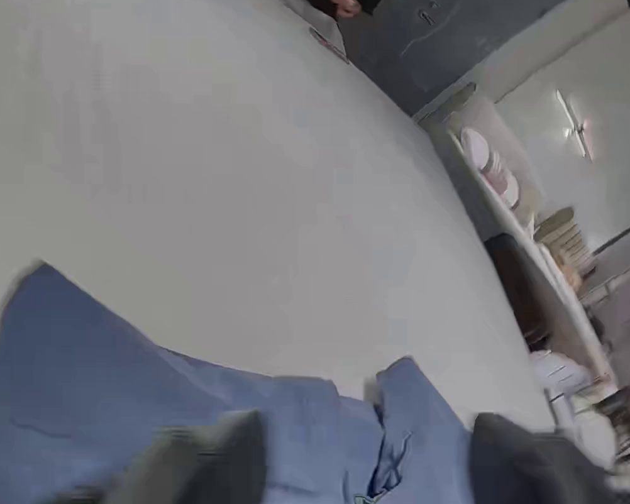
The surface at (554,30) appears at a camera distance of 7.4 feet.
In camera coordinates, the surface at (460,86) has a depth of 9.0 feet.
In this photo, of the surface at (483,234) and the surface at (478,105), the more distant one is the surface at (478,105).
